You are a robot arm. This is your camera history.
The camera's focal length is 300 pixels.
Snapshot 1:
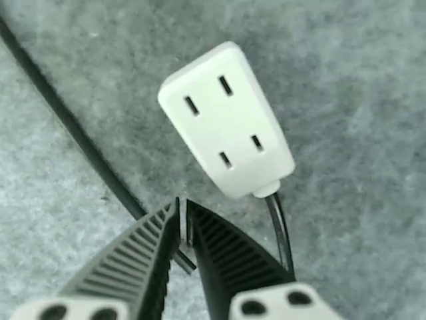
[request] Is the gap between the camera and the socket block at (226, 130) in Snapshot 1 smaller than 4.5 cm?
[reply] no
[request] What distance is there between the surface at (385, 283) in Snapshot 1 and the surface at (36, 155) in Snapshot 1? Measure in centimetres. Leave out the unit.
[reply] 16.5
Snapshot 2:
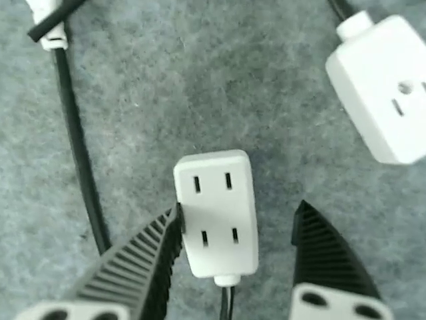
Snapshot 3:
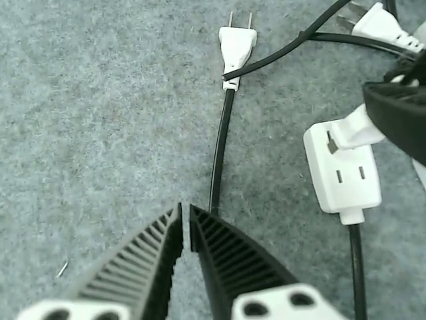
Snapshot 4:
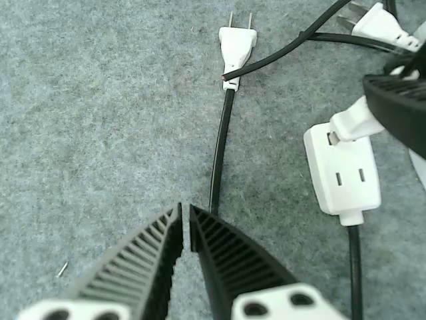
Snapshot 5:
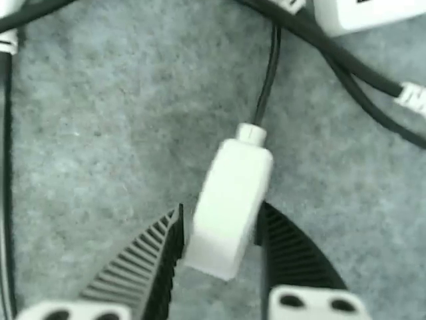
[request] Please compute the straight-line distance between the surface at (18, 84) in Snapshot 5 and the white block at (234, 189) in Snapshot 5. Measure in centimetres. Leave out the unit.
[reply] 9.4
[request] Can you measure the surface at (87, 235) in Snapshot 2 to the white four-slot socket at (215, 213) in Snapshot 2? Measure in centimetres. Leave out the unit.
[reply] 6.6
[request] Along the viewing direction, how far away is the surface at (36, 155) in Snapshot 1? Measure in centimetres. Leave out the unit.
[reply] 12.5
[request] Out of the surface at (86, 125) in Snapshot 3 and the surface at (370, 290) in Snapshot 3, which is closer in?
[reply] surface at (370, 290) in Snapshot 3
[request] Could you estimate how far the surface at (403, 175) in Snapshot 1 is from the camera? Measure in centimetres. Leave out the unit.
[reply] 12.3
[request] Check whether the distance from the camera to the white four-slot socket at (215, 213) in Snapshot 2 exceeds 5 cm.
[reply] yes
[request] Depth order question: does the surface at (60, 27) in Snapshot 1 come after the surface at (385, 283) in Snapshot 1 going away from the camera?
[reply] no
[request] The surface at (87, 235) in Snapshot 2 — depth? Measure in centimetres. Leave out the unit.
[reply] 13.8
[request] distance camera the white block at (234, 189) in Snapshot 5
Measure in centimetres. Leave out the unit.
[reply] 11.0
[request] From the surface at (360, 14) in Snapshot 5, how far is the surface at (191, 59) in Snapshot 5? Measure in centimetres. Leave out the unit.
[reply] 6.4
